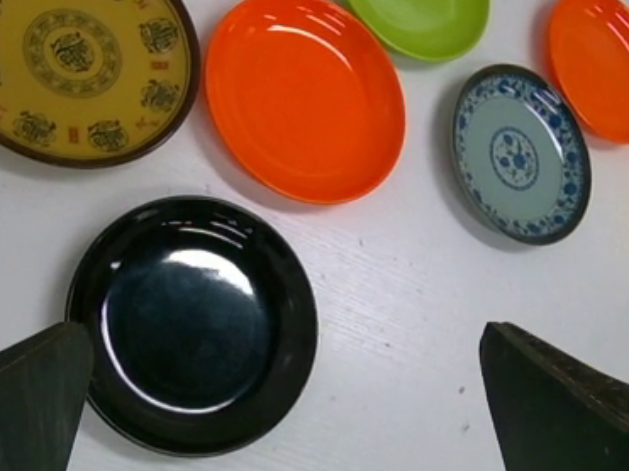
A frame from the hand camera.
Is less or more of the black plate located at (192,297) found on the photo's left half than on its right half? More.
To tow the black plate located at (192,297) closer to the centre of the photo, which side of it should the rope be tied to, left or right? Right.
